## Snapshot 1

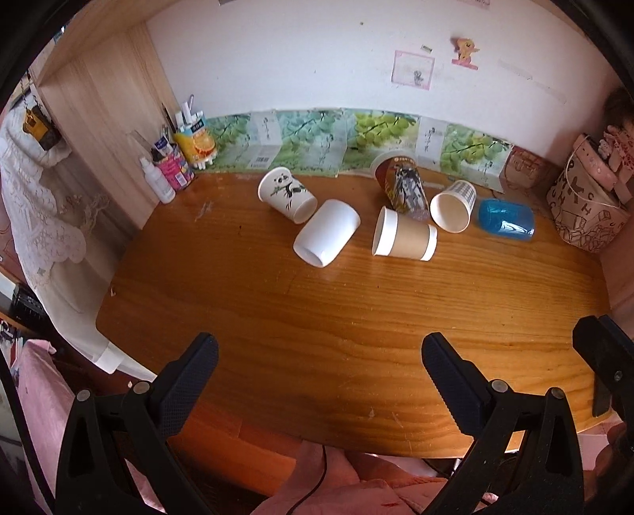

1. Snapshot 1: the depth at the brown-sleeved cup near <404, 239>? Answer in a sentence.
The distance between the lens and the brown-sleeved cup near <404, 239> is 12.4 inches.
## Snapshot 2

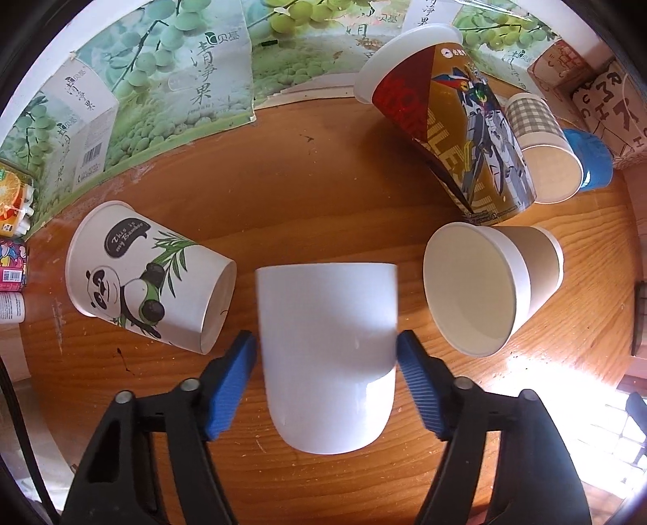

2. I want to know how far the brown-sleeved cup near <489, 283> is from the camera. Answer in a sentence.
The depth of the brown-sleeved cup near <489, 283> is 3.7 inches.
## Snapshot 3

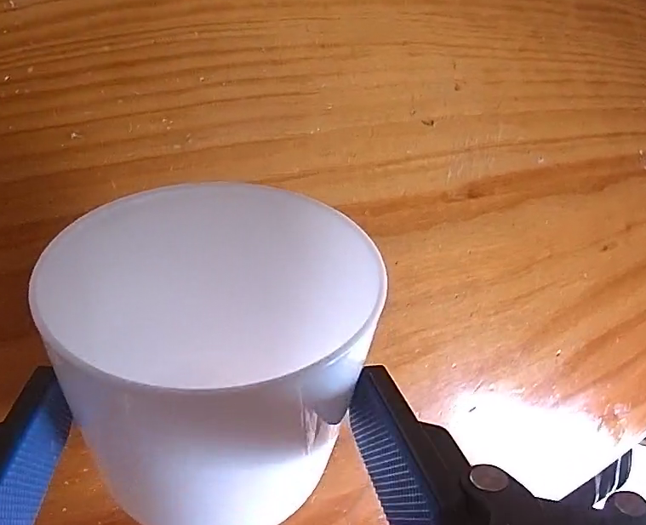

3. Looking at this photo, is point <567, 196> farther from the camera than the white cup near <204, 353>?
Yes
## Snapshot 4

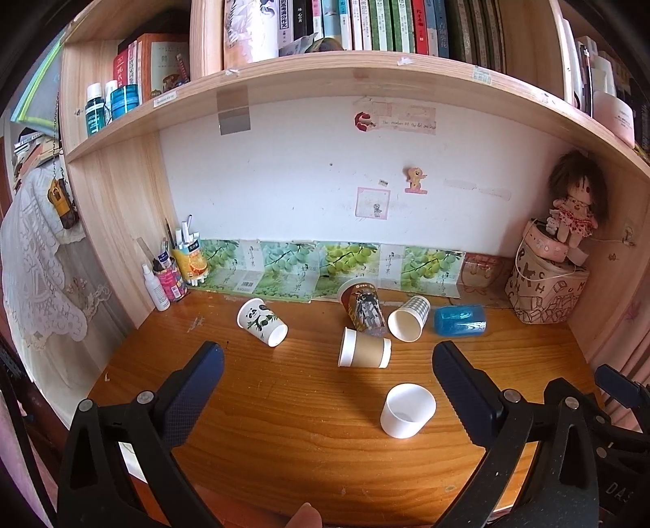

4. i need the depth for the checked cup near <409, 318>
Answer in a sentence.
Along the camera's viewing axis, the checked cup near <409, 318> is 18.3 inches out.
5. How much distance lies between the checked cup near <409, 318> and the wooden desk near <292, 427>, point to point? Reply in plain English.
Straight-line distance, the checked cup near <409, 318> to the wooden desk near <292, 427>: 11.6 inches.
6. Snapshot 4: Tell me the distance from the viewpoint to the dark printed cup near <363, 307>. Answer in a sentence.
The z-distance from the camera to the dark printed cup near <363, 307> is 18.6 inches.
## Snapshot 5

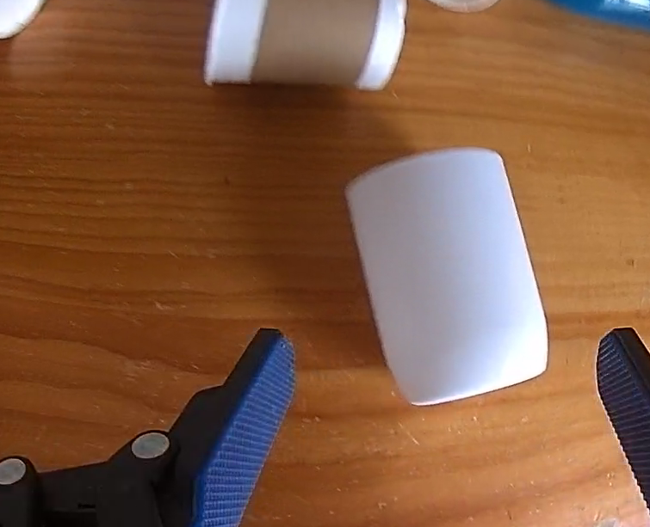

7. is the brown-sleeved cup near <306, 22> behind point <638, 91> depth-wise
No
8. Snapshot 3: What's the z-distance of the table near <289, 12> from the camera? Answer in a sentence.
Relative to the camera, the table near <289, 12> sits at a depth of 7.2 inches.
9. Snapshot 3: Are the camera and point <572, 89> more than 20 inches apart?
No
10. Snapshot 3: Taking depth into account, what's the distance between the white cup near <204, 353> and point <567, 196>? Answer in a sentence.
Measured point to point, the white cup near <204, 353> and point <567, 196> are 8.7 inches apart.
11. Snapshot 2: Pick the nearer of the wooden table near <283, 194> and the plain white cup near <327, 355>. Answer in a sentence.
Comparing the wooden table near <283, 194> and the plain white cup near <327, 355>, the smaller distance from the camera belongs to the plain white cup.
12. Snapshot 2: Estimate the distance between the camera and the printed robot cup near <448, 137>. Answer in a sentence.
Looking through the camera, the printed robot cup near <448, 137> is about 4.2 inches away.
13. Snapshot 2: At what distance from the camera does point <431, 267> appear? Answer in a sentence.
From the lens, point <431, 267> is about 5.5 inches away.
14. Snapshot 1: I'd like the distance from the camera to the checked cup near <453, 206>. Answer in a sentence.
In camera coordinates, the checked cup near <453, 206> has a depth of 13.7 inches.
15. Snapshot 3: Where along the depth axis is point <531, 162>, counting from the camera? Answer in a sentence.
The z-distance from the camera to point <531, 162> is 9.2 inches.
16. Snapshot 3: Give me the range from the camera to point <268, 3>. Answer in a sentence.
The distance from the camera to point <268, 3> comes out to 7.0 inches.
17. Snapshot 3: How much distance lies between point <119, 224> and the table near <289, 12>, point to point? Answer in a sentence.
As the crow flies, point <119, 224> to the table near <289, 12> is 4.8 inches.
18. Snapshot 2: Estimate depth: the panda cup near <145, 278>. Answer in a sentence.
Relative to the camera, the panda cup near <145, 278> sits at a depth of 3.5 inches.
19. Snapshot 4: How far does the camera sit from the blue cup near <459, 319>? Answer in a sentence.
The blue cup near <459, 319> sits 17.7 inches from the camera.
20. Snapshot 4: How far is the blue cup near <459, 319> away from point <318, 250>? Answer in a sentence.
Measured in 3D, the distance from the blue cup near <459, 319> to point <318, 250> is 14.9 inches.
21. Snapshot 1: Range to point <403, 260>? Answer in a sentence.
Point <403, 260> has a depth from the camera of 14.2 inches.
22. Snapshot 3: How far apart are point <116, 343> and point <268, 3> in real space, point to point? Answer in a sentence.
The distance from point <116, 343> to point <268, 3> is 5.8 inches.
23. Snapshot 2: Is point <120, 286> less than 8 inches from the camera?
Yes
